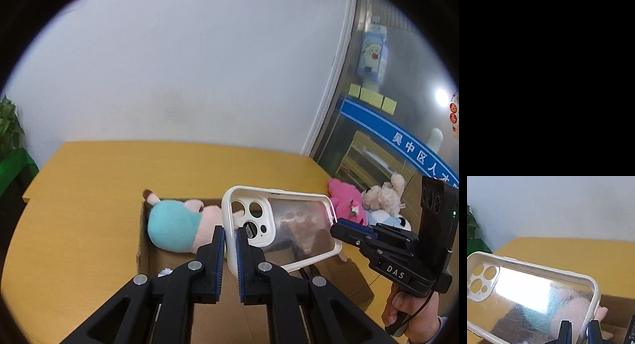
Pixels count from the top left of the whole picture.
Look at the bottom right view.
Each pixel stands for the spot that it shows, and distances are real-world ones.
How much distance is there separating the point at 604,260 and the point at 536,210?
18.02 inches

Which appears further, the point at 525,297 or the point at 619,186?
the point at 619,186

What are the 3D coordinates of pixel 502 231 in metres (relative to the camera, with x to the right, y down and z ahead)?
(-0.302, -0.173, 1.130)

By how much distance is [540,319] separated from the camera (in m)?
0.15

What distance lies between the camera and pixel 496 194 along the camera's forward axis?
1011 millimetres

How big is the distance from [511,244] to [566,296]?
887mm

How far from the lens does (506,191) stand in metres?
0.97

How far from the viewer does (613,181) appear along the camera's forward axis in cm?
66.9

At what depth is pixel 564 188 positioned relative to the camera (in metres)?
0.79

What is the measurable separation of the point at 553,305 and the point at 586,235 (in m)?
0.73

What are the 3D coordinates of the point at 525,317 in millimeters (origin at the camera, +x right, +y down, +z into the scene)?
(-23, 49, 156)

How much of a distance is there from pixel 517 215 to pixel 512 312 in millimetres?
902

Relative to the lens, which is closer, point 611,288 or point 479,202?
point 611,288

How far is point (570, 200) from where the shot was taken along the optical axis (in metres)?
0.81

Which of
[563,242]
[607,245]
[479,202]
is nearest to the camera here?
[607,245]

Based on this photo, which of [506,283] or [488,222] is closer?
[506,283]

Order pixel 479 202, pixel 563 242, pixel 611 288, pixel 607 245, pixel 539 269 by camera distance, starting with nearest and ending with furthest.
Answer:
pixel 539 269
pixel 611 288
pixel 607 245
pixel 563 242
pixel 479 202

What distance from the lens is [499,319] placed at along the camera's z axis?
0.16 m

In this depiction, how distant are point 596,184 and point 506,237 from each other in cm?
63.9

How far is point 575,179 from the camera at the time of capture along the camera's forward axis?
747mm

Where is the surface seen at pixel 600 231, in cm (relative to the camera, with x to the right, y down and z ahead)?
(21.5, -12.9, 80.1)

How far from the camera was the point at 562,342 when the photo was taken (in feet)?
0.31

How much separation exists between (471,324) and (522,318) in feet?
0.18
